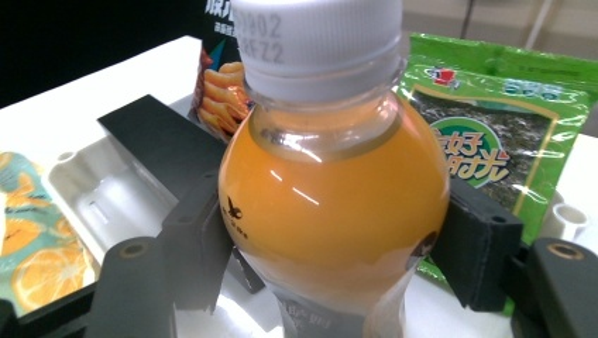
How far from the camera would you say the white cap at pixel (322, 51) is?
Around 51 mm.
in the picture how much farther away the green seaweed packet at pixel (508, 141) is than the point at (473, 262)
Roughly 110 mm farther from the camera.
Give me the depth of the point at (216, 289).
About 80 mm from the camera.
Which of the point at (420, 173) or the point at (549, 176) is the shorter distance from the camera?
Pretty sure it's the point at (420, 173).
